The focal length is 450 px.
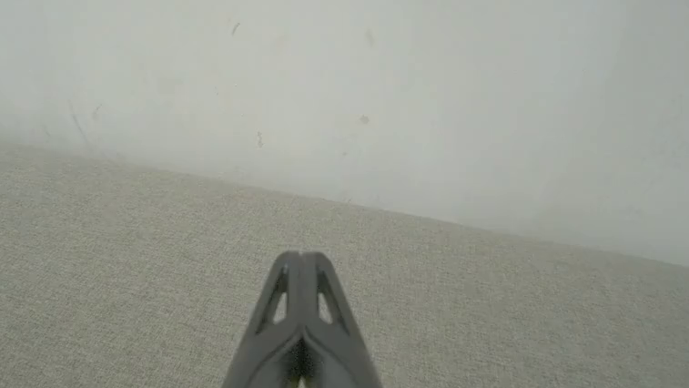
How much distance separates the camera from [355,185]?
56.7cm

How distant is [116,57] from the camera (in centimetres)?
53.0

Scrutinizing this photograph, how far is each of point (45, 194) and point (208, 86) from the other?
22.6 centimetres

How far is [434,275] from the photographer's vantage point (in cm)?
35.4

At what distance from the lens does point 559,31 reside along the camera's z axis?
17.33 inches

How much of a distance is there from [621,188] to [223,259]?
0.435m

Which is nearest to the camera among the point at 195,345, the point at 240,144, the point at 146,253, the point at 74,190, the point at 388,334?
the point at 195,345

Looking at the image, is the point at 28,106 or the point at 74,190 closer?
the point at 74,190

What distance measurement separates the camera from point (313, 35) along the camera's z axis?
478 millimetres

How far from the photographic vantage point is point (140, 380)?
0.768 ft

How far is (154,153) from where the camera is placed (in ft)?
1.954

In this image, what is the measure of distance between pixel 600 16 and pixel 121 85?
0.527 m

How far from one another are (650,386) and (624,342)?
37mm

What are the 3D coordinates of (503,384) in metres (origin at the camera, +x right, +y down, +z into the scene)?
(0.093, 0.113, 0.271)

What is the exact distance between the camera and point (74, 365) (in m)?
0.234

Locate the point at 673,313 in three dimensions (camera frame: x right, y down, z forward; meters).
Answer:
(0.253, 0.093, 0.363)

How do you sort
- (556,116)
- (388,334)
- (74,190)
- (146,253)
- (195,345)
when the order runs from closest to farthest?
(195,345)
(388,334)
(146,253)
(74,190)
(556,116)

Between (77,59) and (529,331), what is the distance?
576 mm

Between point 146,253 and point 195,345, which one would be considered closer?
point 195,345

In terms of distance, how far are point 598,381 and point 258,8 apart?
439 millimetres

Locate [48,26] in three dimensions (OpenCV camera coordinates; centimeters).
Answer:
(-36.4, -20.6, 52.2)

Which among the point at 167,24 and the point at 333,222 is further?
the point at 167,24

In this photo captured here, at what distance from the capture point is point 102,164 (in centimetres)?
45.2
